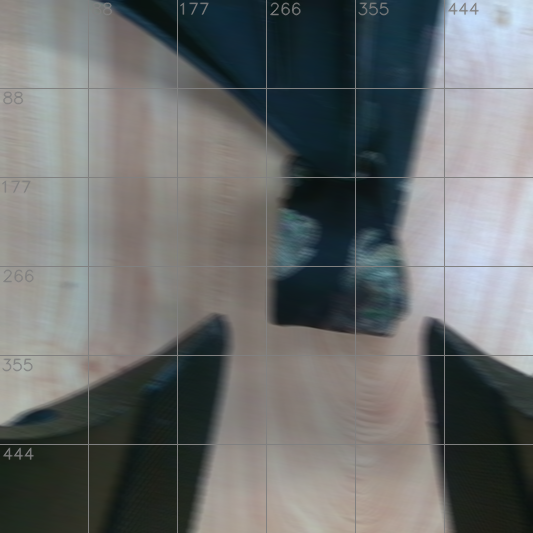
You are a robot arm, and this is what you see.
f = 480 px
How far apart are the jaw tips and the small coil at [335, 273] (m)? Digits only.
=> 0.028
